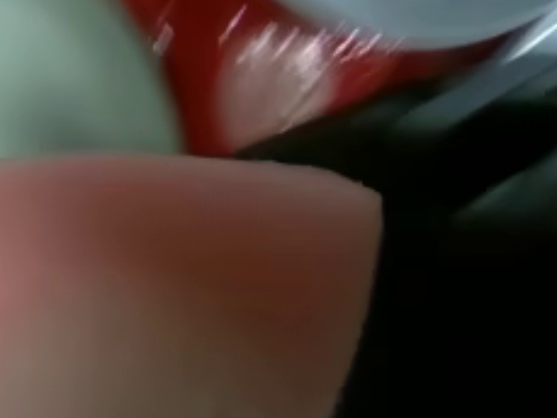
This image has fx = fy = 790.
1. Give me the range from the camera to the pink sponge @ (93, 363).
1: 8.9 cm
2: 5.1 cm
3: 15.3 cm
4: 26.5 cm
1
2. closest to cam between pixel (548, 42) and pixel (183, 263)?
1: pixel (183, 263)
2: pixel (548, 42)
1
3. Distance from camera to pixel (176, 35): does it exceed 10 cm?
1: No
2: Yes
2
4. Give me the depth of pixel (79, 353).
1: 8.9 cm
2: 18.9 cm
3: 13.0 cm
4: 6.1 cm
1
